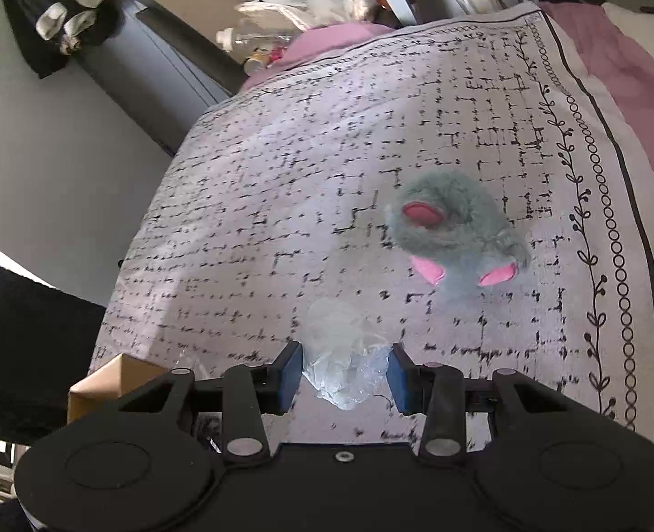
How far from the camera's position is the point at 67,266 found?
1.131 m

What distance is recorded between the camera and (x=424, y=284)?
0.818 ft

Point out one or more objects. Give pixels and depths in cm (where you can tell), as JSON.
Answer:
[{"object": "crumpled clear plastic packet", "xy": [344, 364]}, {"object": "box", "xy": [108, 379], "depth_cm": 29.0}]

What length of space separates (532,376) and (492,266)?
0.260 ft

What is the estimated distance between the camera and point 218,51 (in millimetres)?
717

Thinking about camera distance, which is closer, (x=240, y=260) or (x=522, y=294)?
(x=522, y=294)

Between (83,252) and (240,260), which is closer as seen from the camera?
(240,260)

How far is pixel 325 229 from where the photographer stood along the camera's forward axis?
325 millimetres

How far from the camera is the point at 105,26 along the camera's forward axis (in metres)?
0.852

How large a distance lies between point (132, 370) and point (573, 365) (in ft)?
1.172

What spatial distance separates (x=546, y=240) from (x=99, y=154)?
1.695 metres

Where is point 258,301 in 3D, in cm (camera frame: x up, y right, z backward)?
(-3.4, -6.8, -32.9)

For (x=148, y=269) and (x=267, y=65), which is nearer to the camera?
(x=148, y=269)

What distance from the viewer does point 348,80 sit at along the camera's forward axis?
457 millimetres

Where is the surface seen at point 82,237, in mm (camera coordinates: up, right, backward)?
(127, -1078, -1202)

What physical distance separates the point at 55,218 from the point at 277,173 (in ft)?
4.177

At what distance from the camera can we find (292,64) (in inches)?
24.41

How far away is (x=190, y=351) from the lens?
357mm
